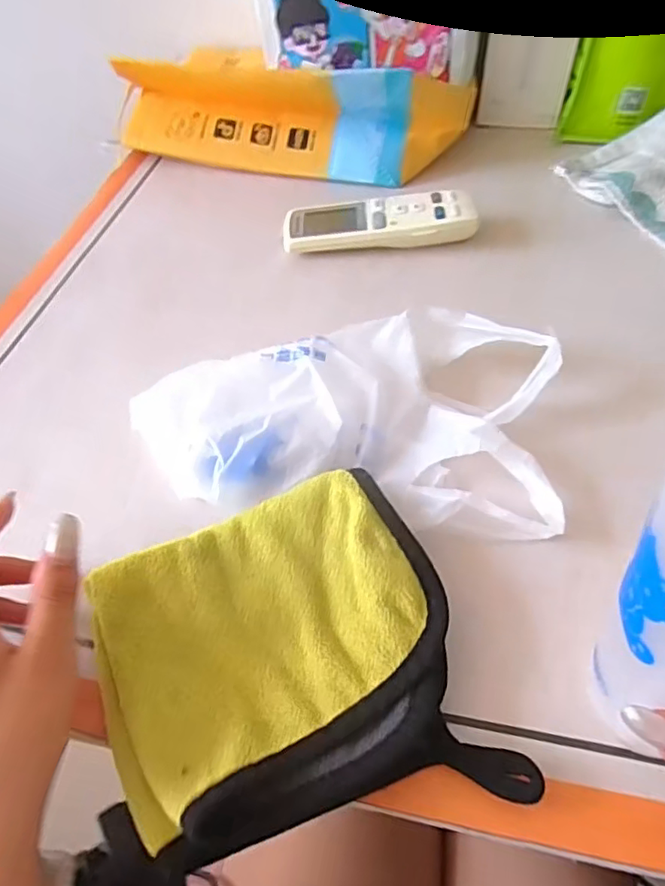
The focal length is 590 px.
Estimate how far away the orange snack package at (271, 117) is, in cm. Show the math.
Endpoints: (111, 67), (471, 115)
Real size ≈ 33.3 cm
Apparent size = √((471 - 111)² + (115 - 67)²) = 363 px
Distance from the camera = focal length · real size / apparent size = 590 · 33.3 / 363 = 54.1 cm
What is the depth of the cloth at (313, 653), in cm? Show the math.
Endpoints: (107, 863), (535, 765)
Real size ≈ 19.1 cm
Apparent size = √((535 - 107)² + (863 - 765)²) = 439 px
Distance from the camera = focal length · real size / apparent size = 590 · 19.1 / 439 = 25.7 cm
